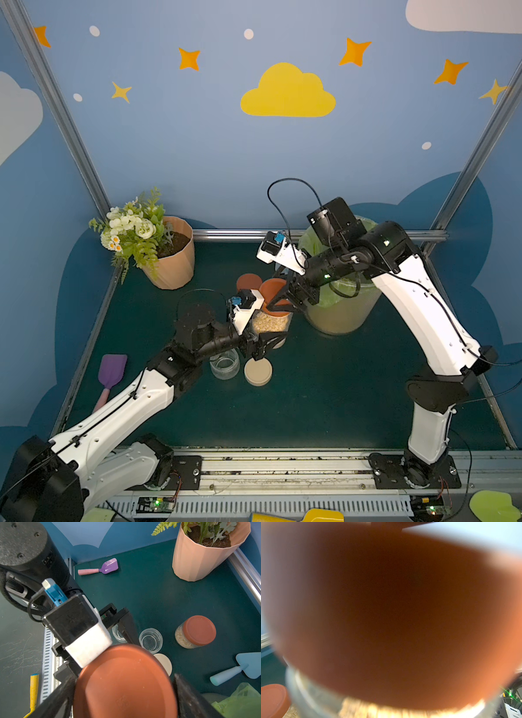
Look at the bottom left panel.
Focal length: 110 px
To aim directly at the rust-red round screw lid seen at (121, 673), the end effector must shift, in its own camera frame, up.
